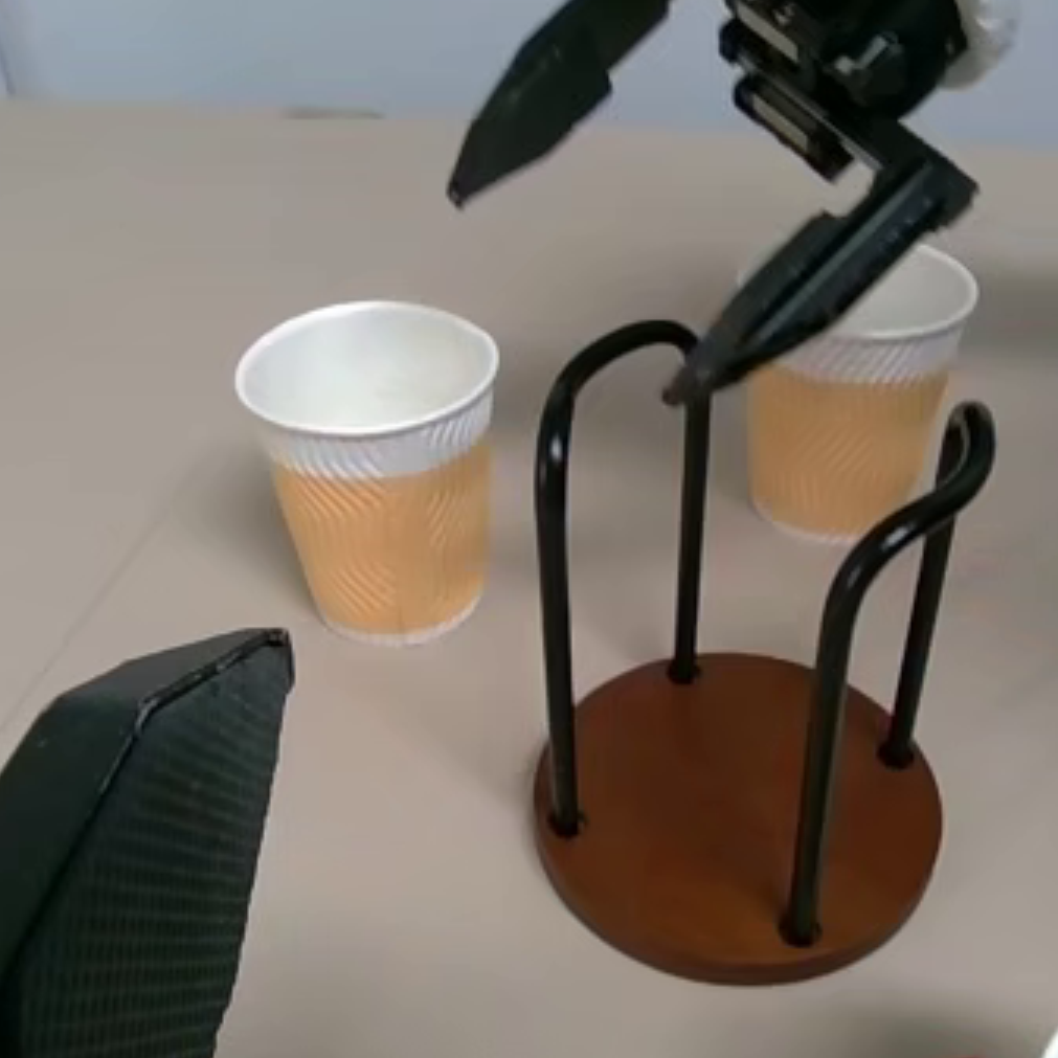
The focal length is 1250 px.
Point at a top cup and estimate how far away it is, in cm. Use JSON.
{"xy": [365, 397], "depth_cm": 38.7}
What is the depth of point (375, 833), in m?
0.33
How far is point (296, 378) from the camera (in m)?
0.37
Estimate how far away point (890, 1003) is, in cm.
28.4
